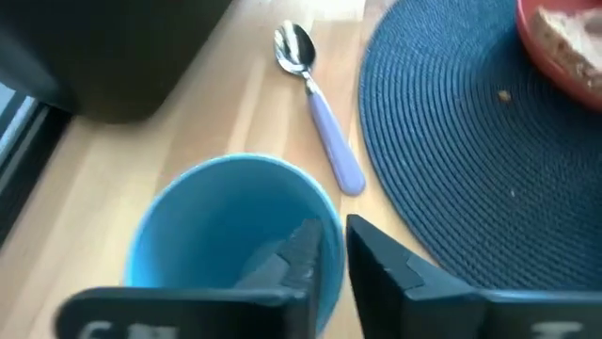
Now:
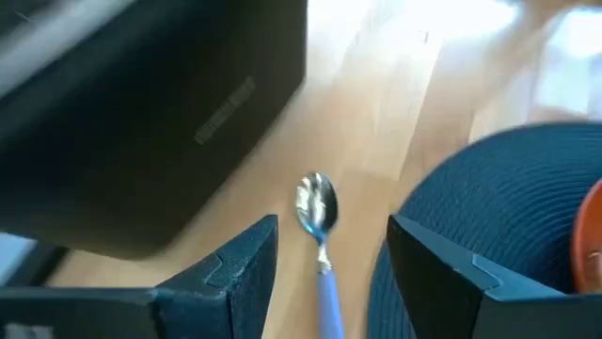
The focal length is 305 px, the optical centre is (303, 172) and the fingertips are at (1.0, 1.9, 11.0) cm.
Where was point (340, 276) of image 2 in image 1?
[330, 95]
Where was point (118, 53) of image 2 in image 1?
out of view
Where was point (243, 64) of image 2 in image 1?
out of view
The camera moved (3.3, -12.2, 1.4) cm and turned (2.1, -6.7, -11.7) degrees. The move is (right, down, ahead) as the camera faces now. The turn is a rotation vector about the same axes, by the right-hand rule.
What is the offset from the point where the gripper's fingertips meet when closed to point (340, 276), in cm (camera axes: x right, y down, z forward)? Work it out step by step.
Match in image 1: (330, 95)
Lens distortion: small
Corrected for the turn = (330, 95) rotated by (-2.1, 6.7, 11.7) degrees = (380, 116)
Disparity in y = 116 − 276 = -160 px
Pixels from centre = 116 − 172 = -56 px
Depth = (focal length × move down − pixels from centre × move ahead) ÷ disparity = (305 × (-12.2) − (-56) × 1.4) ÷ (-160) = (-3721 − (-78.4)) ÷ (-160) = -3642.6 ÷ (-160) = 22.8 cm
Right of the camera = (x − centre x) × depth ÷ focal length = (340 − 303) × 22.8 ÷ 305 = 2.8 cm
Down from the camera = (y − centre y) × depth ÷ focal length = (276 − 172) × 22.8 ÷ 305 = 7.8 cm
From the fingertips = (right, down, depth) − fingertips = (2.8, 7.8, 22.8) − (1.0, 1.9, 11.0) = (1.8, 5.9, 11.8) cm
Between the fingers? no
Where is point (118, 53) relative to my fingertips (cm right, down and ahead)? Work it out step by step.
Match in image 1: out of view, so can't triangulate
Depth by eye ≈ 12.4 cm
Right of the camera = (x − centre x) × depth ÷ focal length = (118 − 303) × 12.4 ÷ 305 = -7.5 cm
Down from the camera = (y − centre y) × depth ÷ focal length = (53 − 172) × 12.4 ÷ 305 = -4.8 cm
From the fingertips = (right, down, depth) − fingertips = (-7.5, -4.8, 12.4) − (1.0, 1.9, 11.0) = (-8.5, -6.7, 1.4) cm
Between the fingers? no
